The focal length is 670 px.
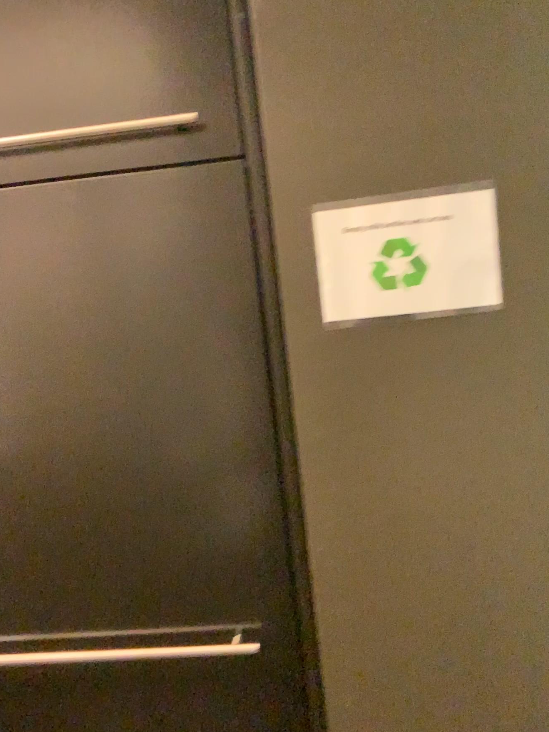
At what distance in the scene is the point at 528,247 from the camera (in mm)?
781

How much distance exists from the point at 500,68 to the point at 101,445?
2.19 feet

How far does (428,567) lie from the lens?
2.81ft

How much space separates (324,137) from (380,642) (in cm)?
64

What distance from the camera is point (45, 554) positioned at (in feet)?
2.98

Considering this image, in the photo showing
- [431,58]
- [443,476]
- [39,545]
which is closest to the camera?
[431,58]

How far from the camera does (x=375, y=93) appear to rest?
2.53 feet

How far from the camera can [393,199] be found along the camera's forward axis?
0.79 meters

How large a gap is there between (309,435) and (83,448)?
0.29m

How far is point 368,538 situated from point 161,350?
357 millimetres

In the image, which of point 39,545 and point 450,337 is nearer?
point 450,337

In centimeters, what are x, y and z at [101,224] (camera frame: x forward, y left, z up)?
(83, 21, 18)

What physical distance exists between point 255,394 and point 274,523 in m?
0.17

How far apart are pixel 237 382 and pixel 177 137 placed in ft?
1.02

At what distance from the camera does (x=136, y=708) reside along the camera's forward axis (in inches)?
36.9

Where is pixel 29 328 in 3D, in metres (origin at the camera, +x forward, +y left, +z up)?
(0.86, 0.31, 0.05)

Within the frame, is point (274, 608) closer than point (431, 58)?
No

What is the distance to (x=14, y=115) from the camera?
82 cm

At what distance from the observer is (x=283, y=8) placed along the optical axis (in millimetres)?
769

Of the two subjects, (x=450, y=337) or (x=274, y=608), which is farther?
(x=274, y=608)

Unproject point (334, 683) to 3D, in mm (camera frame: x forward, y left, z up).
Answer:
(893, -79, -419)

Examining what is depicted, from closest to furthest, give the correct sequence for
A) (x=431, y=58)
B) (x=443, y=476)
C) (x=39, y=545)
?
(x=431, y=58)
(x=443, y=476)
(x=39, y=545)

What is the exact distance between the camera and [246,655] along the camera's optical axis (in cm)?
90
